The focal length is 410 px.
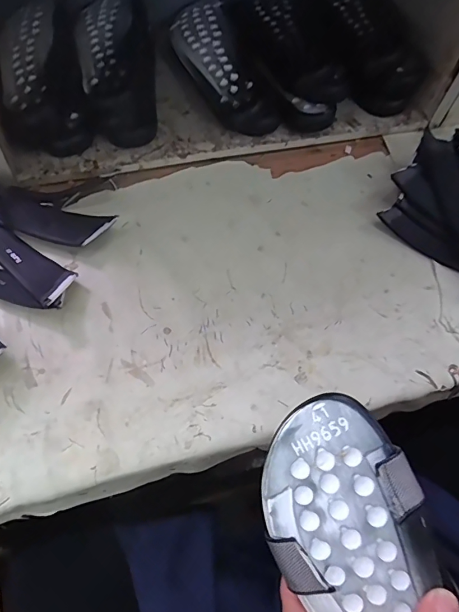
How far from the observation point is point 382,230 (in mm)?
500

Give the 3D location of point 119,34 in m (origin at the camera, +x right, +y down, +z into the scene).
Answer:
(-0.136, -0.330, 0.522)

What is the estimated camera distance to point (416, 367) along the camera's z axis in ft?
1.380

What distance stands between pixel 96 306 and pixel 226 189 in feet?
0.741

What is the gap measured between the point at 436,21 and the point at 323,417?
50.6 centimetres

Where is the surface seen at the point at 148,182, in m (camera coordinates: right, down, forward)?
(-0.103, -0.153, 0.519)

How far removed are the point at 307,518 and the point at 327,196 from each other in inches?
15.65

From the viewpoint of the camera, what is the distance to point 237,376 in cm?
39.5

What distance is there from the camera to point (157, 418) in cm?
36.7

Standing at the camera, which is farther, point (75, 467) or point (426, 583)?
point (75, 467)

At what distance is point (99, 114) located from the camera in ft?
1.599

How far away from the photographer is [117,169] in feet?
1.661

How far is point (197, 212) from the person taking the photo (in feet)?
1.658

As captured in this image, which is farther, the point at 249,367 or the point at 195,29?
the point at 195,29

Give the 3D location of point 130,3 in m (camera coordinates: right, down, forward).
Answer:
(-0.131, -0.393, 0.563)

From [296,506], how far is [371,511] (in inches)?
1.76

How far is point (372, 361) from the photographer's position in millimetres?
419

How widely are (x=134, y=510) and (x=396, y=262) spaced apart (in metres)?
0.426

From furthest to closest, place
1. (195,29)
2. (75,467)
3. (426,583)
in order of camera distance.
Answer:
(195,29) → (75,467) → (426,583)

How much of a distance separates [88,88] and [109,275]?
0.723 ft

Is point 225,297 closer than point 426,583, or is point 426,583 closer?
point 426,583

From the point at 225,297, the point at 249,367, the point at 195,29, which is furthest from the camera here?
the point at 195,29

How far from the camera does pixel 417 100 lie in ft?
1.935
